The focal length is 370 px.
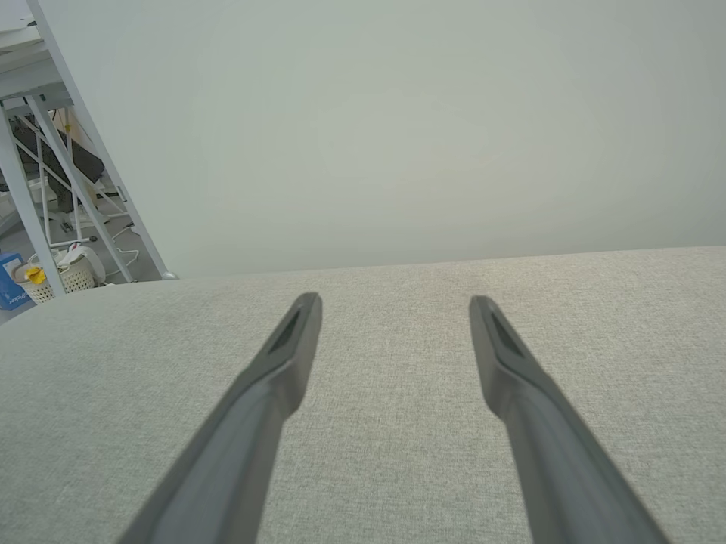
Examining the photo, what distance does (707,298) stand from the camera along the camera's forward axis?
11.81 inches

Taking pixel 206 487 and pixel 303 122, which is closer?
pixel 206 487

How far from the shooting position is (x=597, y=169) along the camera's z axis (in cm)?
49.1

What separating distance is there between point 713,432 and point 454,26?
0.47m

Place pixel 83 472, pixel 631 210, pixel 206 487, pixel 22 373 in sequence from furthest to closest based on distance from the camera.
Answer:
pixel 631 210
pixel 22 373
pixel 83 472
pixel 206 487

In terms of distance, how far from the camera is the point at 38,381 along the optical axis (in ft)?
1.21

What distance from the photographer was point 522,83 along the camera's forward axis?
454mm

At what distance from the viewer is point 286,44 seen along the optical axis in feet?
1.61

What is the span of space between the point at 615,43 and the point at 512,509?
50.5cm

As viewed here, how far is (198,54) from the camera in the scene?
0.53 metres

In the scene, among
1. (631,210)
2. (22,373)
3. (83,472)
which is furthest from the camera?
(631,210)

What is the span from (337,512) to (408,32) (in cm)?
50.1

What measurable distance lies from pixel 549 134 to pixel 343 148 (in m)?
0.28

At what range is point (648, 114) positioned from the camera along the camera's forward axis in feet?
1.47

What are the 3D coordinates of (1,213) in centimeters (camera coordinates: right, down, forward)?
(-185.2, -30.0, 191.5)

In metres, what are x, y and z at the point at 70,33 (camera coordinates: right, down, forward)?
(-0.441, -0.360, 0.556)

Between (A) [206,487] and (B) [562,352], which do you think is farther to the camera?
(B) [562,352]

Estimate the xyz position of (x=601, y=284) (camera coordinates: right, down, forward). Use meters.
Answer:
(0.227, 0.012, 0.340)

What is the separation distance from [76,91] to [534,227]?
0.76m

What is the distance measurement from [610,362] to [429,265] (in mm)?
212

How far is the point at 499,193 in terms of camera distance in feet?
1.74

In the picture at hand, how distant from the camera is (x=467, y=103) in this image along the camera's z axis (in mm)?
480

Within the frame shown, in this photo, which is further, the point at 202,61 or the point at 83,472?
the point at 202,61
